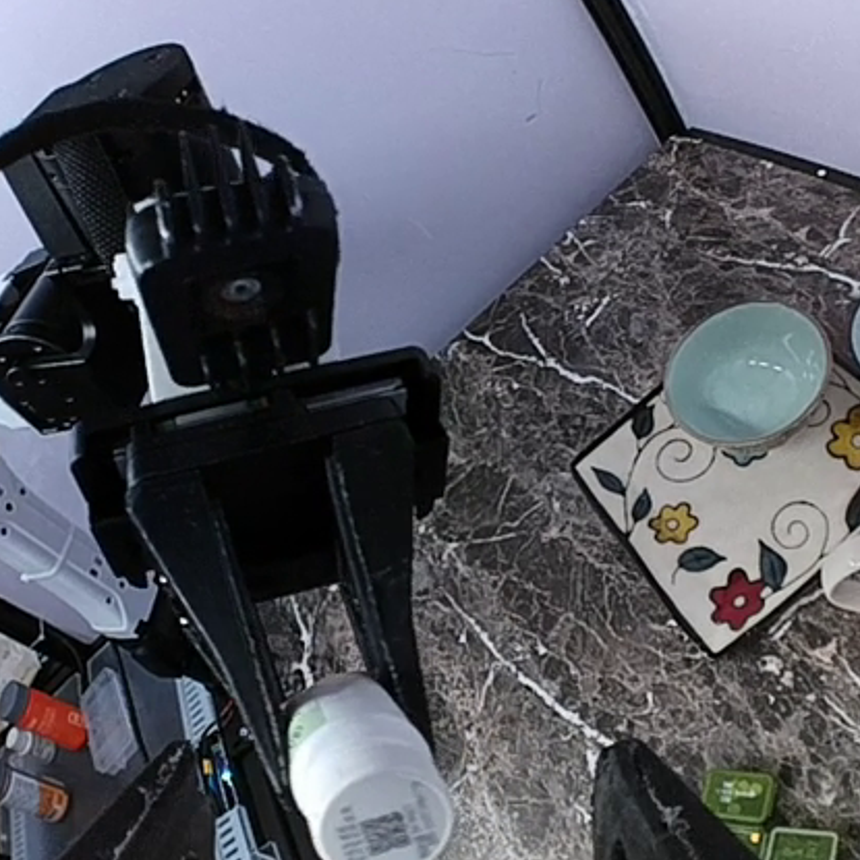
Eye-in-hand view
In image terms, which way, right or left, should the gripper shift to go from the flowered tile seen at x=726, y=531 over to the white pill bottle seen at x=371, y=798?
left
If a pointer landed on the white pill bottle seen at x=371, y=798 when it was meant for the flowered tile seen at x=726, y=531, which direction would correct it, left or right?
right
